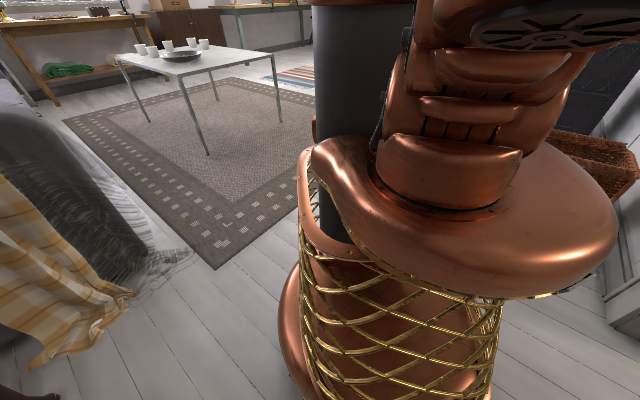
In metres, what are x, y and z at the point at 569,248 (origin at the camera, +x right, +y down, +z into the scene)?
(0.245, 0.048, 0.233)

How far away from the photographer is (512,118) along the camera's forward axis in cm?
20.3

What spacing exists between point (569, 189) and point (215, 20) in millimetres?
4346

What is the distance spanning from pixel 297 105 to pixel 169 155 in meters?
1.26

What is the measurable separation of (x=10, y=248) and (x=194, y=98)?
8.036 ft

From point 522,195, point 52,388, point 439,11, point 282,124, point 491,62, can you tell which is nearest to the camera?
point 439,11

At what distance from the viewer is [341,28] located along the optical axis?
1.117ft

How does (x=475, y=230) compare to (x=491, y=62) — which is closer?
(x=491, y=62)

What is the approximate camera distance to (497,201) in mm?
271

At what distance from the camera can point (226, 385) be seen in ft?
2.18

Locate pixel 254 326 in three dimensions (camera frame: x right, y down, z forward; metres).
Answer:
(-0.216, 0.418, 0.782)

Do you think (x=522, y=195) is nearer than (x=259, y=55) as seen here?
Yes

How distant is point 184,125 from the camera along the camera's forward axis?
2.05 meters

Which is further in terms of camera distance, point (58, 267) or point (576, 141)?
point (576, 141)

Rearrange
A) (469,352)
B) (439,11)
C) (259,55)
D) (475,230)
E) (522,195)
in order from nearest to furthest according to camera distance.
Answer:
(439,11), (475,230), (522,195), (469,352), (259,55)

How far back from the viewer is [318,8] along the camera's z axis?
1.113 ft

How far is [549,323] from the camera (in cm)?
76.6

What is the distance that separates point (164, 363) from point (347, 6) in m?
0.98

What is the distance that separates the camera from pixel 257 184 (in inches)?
53.96

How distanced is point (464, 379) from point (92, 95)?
4.12 meters

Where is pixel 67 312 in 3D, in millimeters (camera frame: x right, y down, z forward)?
(-841, 375, 789)

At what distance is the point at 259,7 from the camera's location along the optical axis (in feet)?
11.89

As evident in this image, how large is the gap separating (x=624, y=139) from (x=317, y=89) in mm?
1834
